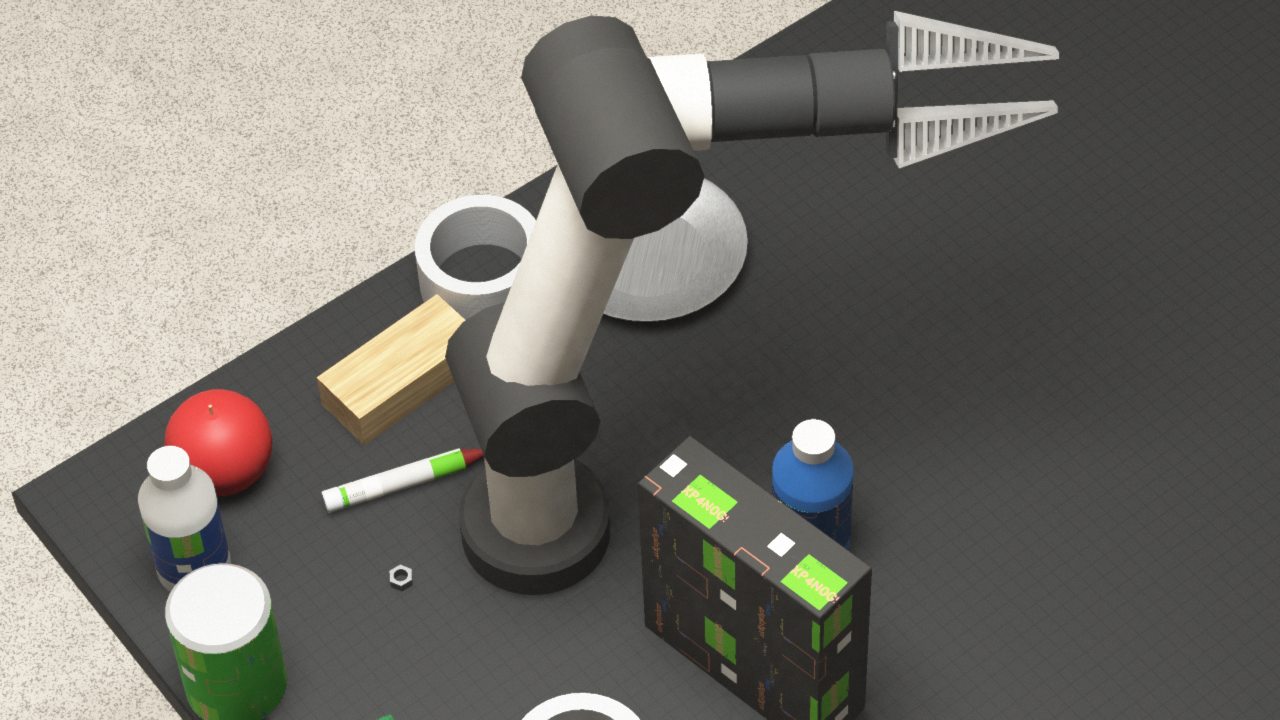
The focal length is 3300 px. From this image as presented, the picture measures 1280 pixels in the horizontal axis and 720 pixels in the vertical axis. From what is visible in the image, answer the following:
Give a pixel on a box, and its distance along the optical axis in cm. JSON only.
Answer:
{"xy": [752, 590], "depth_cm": 224.6}

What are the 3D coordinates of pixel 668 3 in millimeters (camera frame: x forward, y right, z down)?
(3809, 33, -411)

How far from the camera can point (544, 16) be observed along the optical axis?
380.3cm

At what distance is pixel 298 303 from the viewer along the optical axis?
3564 mm

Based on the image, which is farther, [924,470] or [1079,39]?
[1079,39]

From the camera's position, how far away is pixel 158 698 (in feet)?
10.742

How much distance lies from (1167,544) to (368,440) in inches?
23.91

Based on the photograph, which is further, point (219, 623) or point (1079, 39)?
point (1079, 39)

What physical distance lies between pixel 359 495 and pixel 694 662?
288mm

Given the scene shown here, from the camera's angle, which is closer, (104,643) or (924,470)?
(924,470)

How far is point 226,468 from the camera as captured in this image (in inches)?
96.33

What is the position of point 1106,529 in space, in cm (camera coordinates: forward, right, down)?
(245.6, 34.7, 12.6)

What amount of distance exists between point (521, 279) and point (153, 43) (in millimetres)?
1670

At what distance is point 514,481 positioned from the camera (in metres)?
2.356

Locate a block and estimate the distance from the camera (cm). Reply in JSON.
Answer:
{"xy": [392, 371], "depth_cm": 251.8}

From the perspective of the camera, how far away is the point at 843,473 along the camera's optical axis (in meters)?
2.372

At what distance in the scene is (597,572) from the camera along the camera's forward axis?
8.026 ft

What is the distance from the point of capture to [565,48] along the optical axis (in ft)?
7.229

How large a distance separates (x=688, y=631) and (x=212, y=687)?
0.340m
